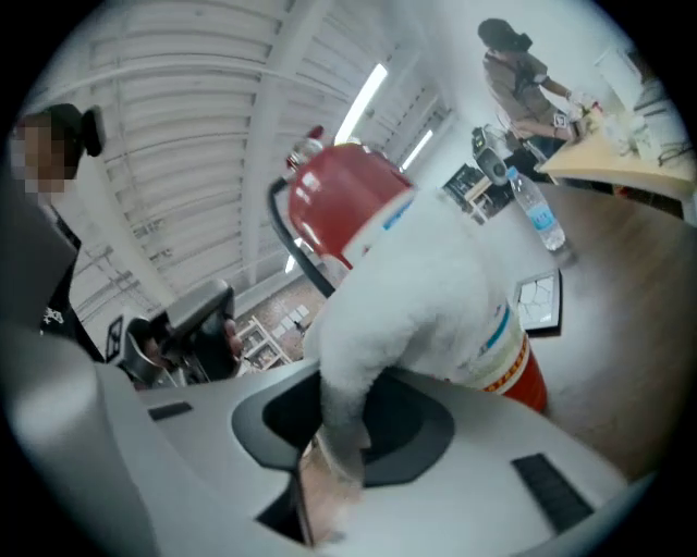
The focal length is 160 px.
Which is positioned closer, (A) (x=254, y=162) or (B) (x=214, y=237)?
(A) (x=254, y=162)

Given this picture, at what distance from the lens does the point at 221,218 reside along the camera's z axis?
6.599 ft

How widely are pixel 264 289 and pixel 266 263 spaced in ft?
2.564

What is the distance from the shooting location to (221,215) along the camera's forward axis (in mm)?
1982

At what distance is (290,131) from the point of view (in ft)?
5.593

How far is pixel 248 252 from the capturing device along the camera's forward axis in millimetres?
2818

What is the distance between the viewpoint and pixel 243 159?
158.0cm

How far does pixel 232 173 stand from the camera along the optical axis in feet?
5.316

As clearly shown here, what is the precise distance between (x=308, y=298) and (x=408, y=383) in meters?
4.867

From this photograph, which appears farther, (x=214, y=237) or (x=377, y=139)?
(x=377, y=139)

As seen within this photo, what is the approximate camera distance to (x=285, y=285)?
4.649 meters

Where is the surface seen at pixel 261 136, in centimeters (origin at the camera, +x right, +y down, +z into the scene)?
(-90.8, -146.7, 129.7)

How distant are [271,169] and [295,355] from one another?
157.30 inches

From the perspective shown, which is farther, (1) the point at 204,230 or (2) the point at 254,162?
(1) the point at 204,230

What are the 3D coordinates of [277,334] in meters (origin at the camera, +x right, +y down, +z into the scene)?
(-1.825, 1.513, 3.889)

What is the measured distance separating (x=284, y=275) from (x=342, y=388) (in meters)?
4.841

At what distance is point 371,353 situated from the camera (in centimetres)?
7.1

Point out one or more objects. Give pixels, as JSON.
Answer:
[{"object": "extinguisher", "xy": [346, 197]}, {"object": "cloth", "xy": [419, 288]}]
